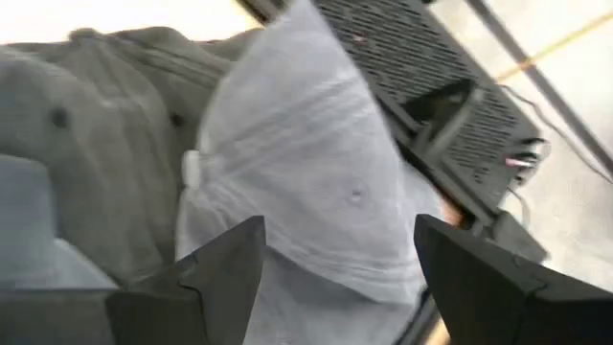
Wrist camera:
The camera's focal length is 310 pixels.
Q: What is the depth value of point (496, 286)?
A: 64 millimetres
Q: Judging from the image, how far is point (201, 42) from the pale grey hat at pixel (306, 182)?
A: 109 millimetres
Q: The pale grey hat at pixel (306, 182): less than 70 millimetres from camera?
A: no
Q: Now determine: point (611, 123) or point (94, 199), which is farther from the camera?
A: point (611, 123)
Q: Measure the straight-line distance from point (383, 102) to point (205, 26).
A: 131 millimetres
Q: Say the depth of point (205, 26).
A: 201 millimetres
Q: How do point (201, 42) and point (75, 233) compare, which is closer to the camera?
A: point (75, 233)
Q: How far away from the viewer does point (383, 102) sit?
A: 217 millimetres
